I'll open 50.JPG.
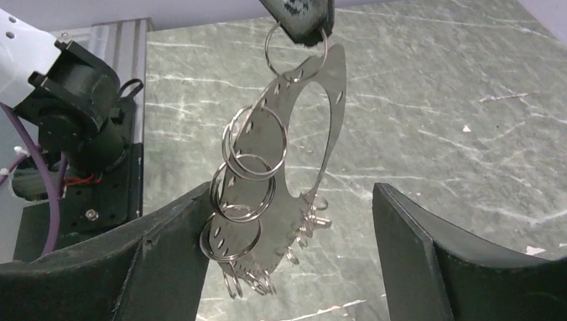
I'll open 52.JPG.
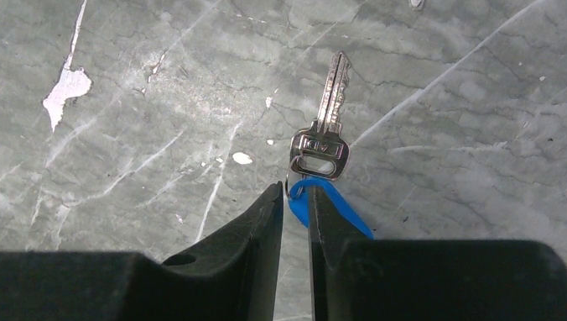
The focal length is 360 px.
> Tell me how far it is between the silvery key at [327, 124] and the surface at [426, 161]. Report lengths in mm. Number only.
44
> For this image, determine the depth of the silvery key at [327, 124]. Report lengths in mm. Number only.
149
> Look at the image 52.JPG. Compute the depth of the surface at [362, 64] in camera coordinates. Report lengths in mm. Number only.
138
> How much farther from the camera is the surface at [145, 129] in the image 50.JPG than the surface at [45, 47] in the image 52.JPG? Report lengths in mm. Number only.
345
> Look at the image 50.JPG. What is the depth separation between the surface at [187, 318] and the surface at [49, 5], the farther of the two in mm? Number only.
483
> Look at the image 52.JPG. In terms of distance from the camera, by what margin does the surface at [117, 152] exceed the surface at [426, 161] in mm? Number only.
25
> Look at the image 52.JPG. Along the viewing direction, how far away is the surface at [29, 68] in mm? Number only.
164
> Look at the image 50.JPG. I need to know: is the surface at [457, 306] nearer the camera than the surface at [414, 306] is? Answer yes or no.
Yes.
